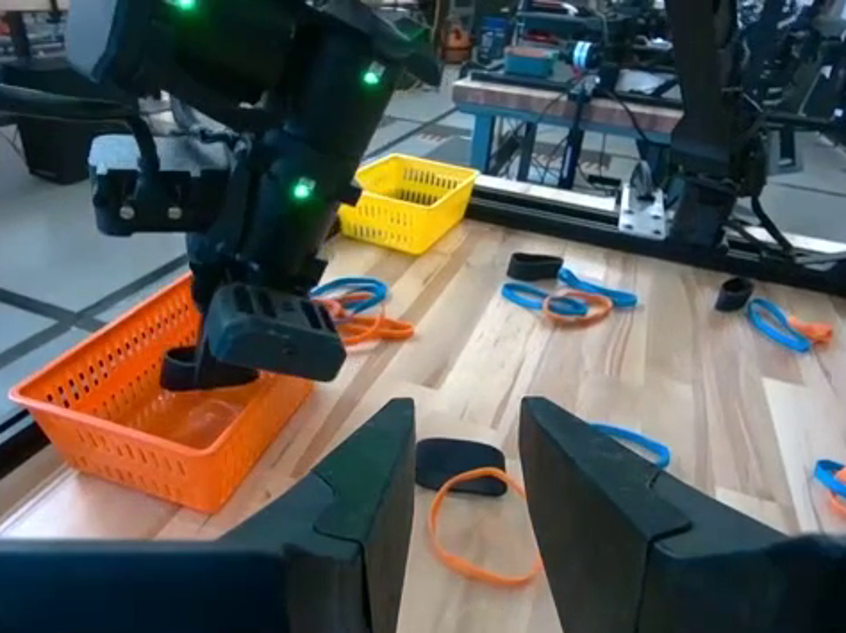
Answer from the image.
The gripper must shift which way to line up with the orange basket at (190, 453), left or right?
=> Left.
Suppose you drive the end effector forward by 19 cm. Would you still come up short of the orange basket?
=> No.
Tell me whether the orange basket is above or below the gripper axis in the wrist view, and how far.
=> Down 8.4 cm.
